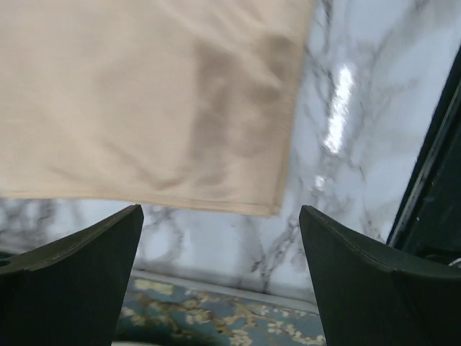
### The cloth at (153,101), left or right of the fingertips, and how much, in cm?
Left by 5.1 cm

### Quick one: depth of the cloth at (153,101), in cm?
Approximately 20.4 cm

